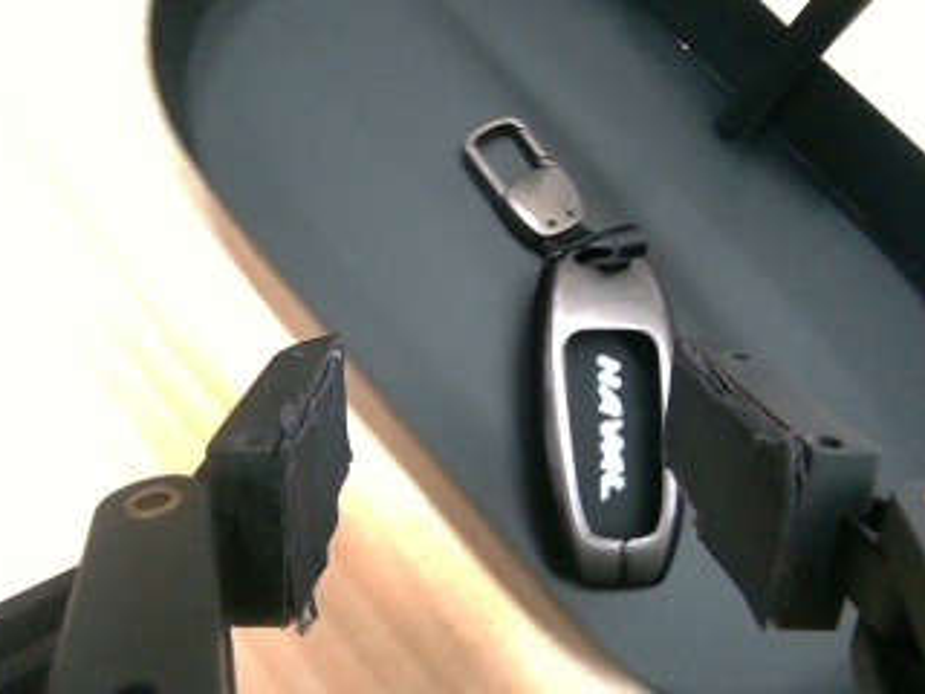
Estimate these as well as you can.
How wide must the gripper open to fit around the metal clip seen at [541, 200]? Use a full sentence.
Width-wise, the metal clip seen at [541, 200] comes in at 0.8 inches.
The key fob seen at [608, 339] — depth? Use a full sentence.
Along the camera's viewing axis, the key fob seen at [608, 339] is 6.7 inches out.
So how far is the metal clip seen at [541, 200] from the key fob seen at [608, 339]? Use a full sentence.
In the real scene, the metal clip seen at [541, 200] and the key fob seen at [608, 339] are separated by 1.9 inches, point to point.
